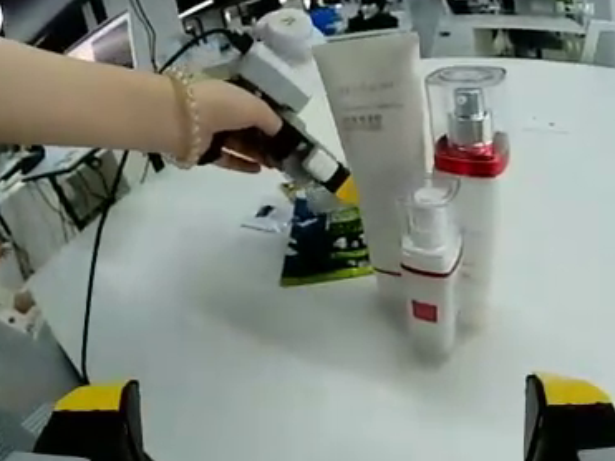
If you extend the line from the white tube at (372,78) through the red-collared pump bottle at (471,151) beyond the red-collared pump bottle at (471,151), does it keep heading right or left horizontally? Right
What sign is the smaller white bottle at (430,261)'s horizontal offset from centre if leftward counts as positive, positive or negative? Negative
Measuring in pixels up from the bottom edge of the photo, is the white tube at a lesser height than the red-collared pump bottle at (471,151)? No
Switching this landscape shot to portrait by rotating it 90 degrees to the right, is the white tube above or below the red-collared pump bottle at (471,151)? Above
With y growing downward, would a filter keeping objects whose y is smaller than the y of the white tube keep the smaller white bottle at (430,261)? No
